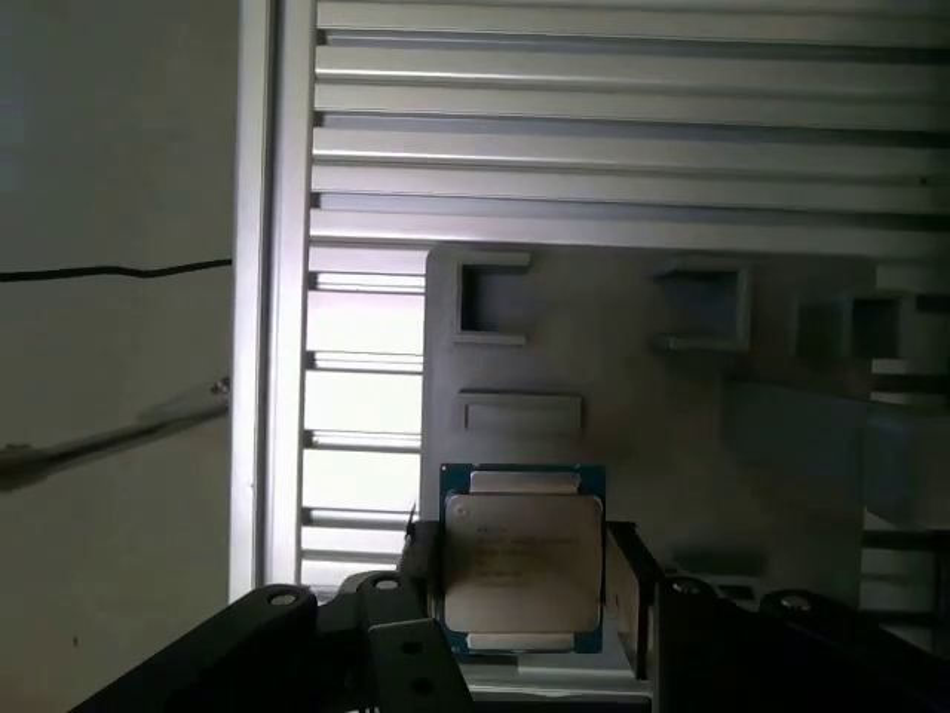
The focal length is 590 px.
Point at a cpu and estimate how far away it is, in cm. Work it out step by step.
Pixel: (524, 559)
Opposite edges: (517, 651), (522, 467)
Span in pixels = sqrt((522 - 517)**2 + (651 - 467)**2) = 184 px
Real span ~ 4.9 cm
Distance = focal length * real span / span in pixels = 590 * 4.9 / 184 = 15.7 cm
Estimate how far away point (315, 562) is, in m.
0.298
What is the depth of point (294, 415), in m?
0.295
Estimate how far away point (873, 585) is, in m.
0.292
